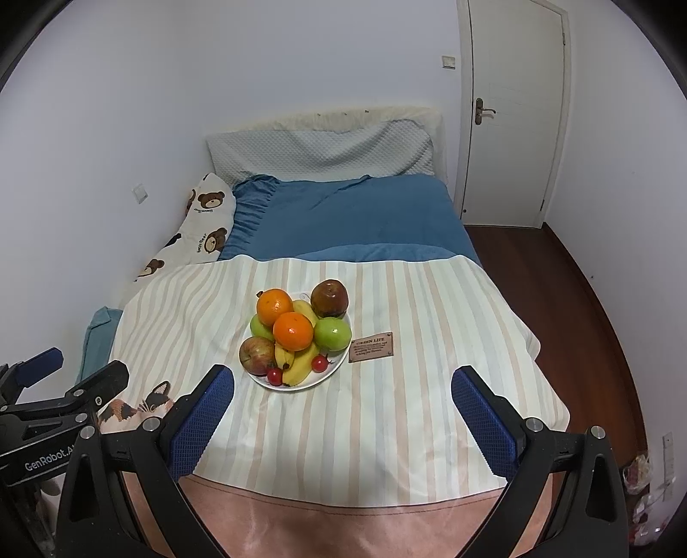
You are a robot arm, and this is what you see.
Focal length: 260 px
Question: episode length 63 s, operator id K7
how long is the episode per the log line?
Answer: 63 s

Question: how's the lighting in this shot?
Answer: bright and fairly even

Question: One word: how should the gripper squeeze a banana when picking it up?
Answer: gently

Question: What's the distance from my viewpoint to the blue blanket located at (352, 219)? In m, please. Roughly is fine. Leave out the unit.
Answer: 1.23

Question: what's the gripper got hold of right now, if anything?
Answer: nothing, jaws are open

